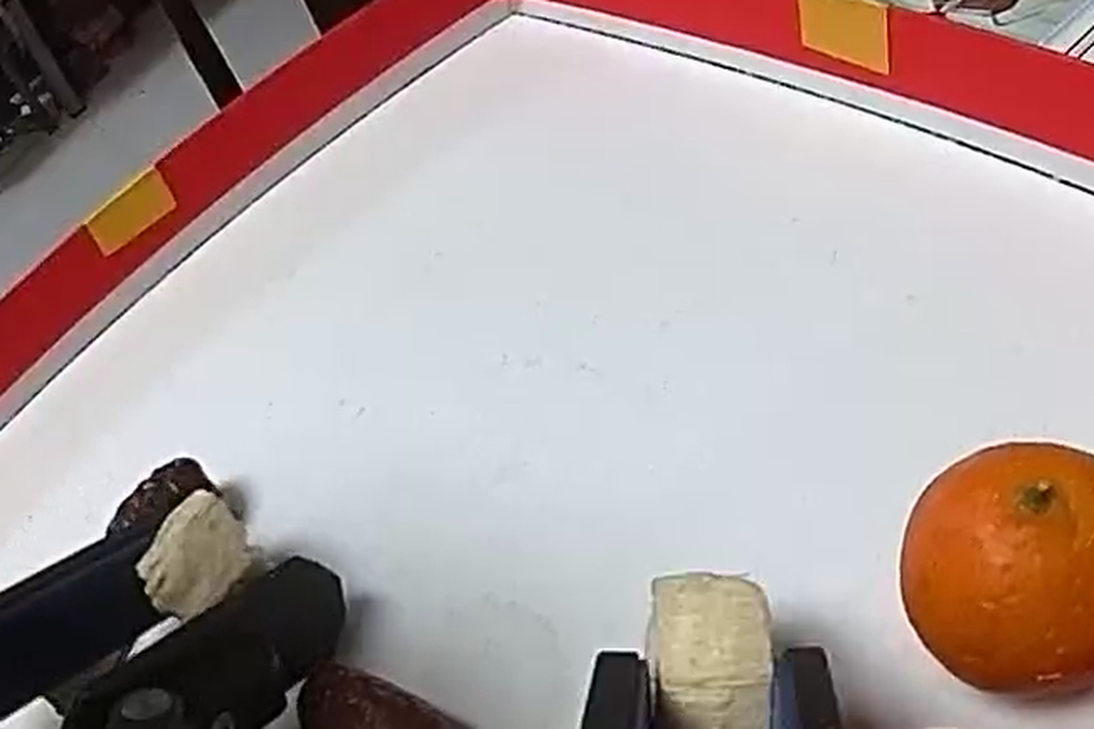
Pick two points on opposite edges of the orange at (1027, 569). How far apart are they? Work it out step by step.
Real span: about 3.0 cm
Endpoints: (1027, 441), (1027, 689)
Span in pixels = 689 - 441 = 248 px
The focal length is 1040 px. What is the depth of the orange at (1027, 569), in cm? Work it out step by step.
Distance from the camera = focal length * real span / span in pixels = 1040 * 3.0 / 248 = 12.6 cm
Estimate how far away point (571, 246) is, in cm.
21.6
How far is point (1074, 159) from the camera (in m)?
0.19
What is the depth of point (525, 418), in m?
0.19
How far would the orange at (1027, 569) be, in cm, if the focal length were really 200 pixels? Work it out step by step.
Distance from the camera = focal length * real span / span in pixels = 200 * 3.0 / 248 = 2.4 cm
